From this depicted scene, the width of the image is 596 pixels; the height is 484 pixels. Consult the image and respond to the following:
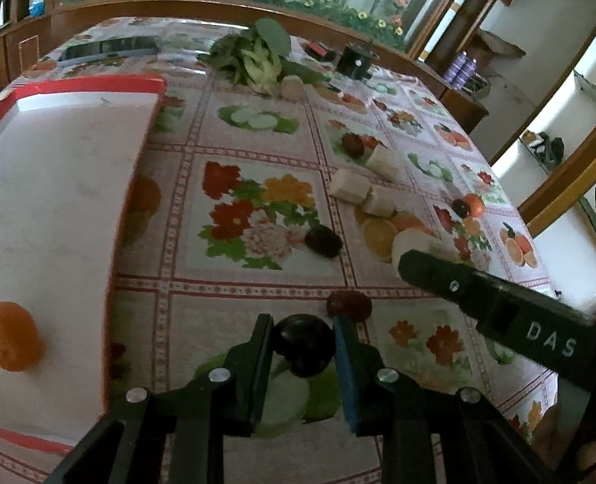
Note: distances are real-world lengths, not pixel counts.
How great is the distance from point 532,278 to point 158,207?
44.2 cm

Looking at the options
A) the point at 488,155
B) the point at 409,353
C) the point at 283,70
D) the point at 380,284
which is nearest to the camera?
the point at 409,353

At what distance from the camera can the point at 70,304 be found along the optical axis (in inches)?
4.42

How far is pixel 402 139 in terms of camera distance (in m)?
0.363

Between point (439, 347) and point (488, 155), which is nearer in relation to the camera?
point (439, 347)

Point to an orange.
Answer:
(12, 342)

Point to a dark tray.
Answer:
(112, 49)

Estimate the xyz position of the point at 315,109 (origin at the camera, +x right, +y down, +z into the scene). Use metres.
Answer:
(0.022, -0.163, 0.316)

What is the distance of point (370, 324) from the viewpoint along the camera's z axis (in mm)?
175

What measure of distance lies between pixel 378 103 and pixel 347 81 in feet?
0.238

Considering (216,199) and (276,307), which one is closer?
(276,307)

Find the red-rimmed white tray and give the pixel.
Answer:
[53, 192]

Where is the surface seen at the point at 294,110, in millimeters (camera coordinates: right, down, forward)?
(-5, -152, 296)

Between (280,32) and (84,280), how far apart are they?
427 mm

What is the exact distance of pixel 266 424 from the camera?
0.393 feet

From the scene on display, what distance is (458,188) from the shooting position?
0.340 metres

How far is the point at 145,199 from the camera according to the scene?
0.555 feet

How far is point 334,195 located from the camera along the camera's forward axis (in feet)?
0.738

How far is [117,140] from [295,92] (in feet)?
0.683

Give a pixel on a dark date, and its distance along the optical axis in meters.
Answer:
(306, 344), 0.106 meters

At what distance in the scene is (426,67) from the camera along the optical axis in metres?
1.201
